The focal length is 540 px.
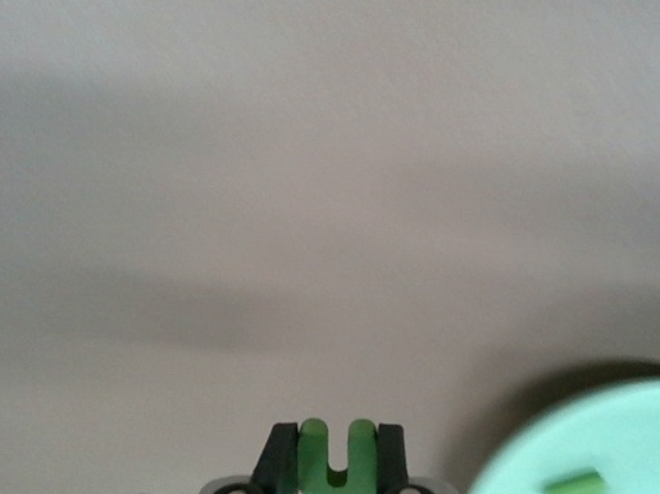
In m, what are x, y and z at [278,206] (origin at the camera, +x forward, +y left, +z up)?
(0.253, 0.023, 0.019)

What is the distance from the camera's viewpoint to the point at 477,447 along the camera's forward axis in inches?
11.05

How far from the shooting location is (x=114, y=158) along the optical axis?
0.832 feet

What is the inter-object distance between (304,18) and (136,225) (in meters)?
0.121

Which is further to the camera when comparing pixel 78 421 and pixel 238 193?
pixel 78 421

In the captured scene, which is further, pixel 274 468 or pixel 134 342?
pixel 134 342

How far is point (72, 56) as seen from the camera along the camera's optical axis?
24.2cm

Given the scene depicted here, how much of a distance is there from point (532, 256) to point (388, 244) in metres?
0.069

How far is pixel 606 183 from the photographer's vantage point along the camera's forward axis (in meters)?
0.237

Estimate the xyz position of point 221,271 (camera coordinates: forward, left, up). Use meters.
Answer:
(0.265, 0.052, -0.012)

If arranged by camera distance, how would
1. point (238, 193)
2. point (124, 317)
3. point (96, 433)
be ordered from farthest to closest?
point (96, 433) > point (124, 317) > point (238, 193)

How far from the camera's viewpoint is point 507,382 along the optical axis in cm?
26.9

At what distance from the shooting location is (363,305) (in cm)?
26.3

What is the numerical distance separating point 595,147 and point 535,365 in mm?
110

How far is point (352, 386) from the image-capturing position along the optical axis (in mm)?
276

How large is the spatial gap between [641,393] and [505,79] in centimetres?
15.8

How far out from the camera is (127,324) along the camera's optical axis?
0.277 meters

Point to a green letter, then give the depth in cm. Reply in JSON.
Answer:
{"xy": [336, 491], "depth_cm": 15.1}
